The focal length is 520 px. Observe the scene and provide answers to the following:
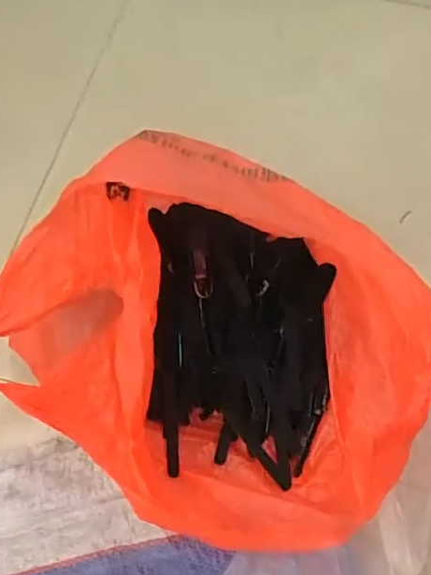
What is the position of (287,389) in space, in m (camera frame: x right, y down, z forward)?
(0.067, 0.097, 0.468)

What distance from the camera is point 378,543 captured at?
41.6 centimetres

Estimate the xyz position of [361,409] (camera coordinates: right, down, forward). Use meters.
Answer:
(0.125, 0.106, 0.428)

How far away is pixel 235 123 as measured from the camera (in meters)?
0.771

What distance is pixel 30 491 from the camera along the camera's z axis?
18.12 inches

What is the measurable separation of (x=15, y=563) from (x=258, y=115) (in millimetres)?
626

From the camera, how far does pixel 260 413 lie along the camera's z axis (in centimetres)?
46.8

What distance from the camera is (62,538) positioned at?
0.437m

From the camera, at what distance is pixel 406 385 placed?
1.359ft

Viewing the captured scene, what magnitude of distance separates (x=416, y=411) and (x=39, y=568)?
351 mm

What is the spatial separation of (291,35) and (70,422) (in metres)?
0.601

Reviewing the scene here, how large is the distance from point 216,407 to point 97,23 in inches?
33.70

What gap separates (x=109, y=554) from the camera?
42.9 centimetres

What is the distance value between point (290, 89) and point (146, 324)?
493 millimetres

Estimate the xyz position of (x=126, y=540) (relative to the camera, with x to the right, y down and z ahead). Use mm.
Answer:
(-79, 227, 432)

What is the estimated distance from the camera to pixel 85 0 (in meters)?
1.021

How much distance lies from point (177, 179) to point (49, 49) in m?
0.835

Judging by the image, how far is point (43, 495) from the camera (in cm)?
45.8
